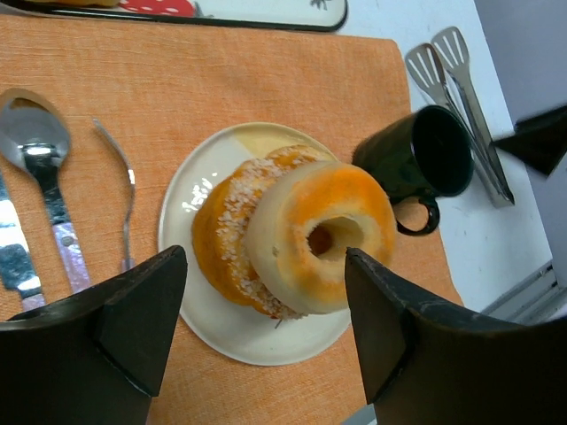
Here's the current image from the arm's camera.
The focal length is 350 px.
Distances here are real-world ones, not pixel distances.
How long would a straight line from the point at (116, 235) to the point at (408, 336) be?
21.8cm

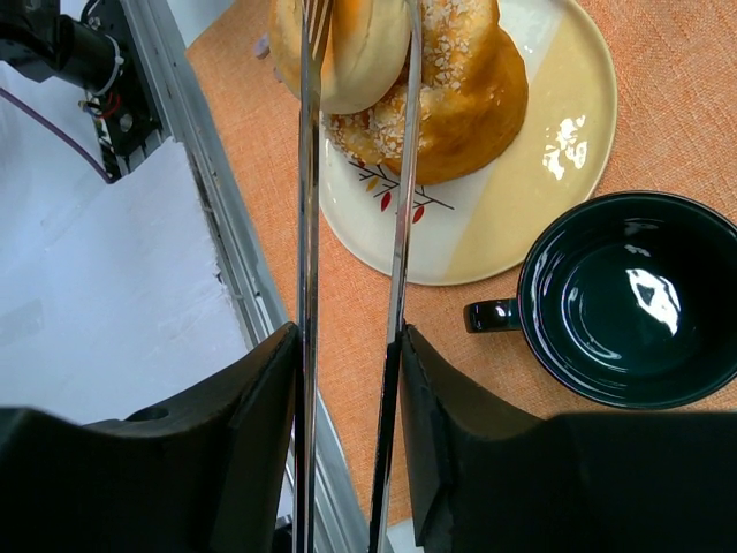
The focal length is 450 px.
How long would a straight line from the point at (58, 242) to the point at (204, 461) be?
60.5cm

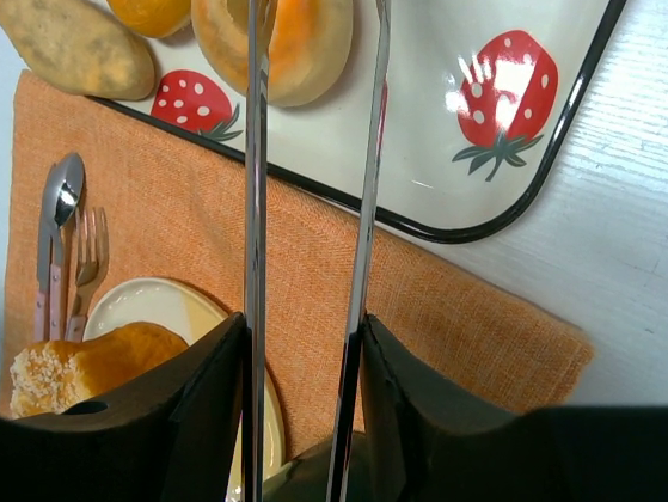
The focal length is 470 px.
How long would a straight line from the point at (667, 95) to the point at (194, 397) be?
21.1cm

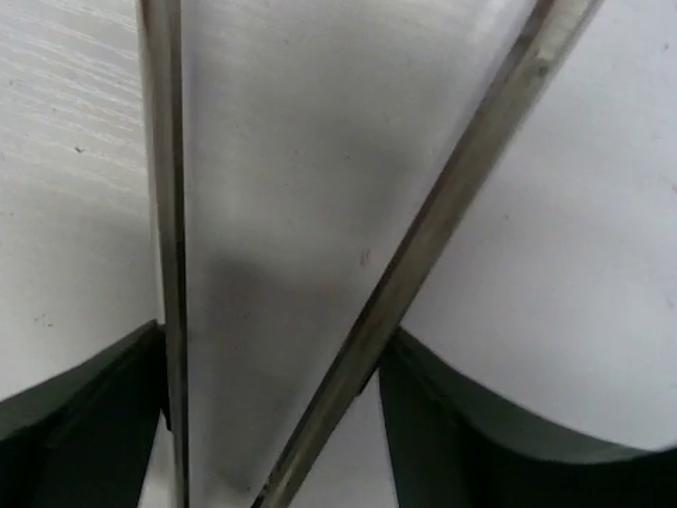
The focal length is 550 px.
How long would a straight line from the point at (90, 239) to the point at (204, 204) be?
3.0cm

